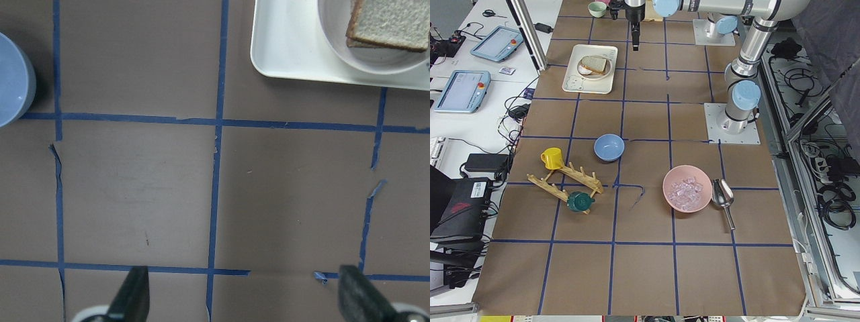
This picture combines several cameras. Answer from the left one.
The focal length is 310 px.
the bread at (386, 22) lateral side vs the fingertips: Right
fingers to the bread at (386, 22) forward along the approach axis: 27.9cm
